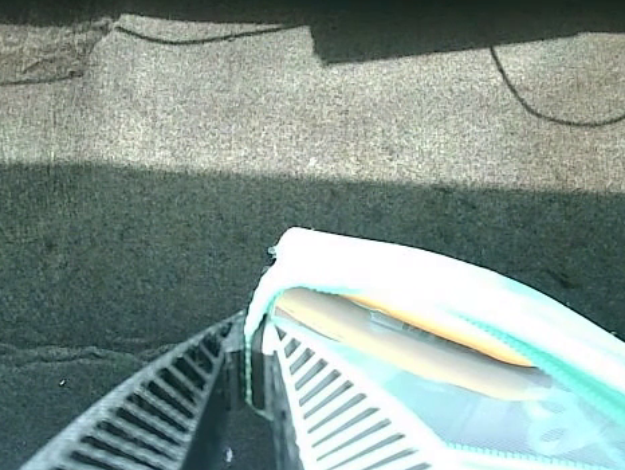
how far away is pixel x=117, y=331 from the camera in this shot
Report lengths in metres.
0.241 m
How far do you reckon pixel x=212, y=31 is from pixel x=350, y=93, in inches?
2.5 in
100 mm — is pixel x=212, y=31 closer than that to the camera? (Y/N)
N
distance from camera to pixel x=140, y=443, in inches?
3.8 in
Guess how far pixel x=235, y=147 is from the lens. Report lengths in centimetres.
24.3 cm
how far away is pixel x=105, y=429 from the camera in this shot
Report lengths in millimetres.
97 mm
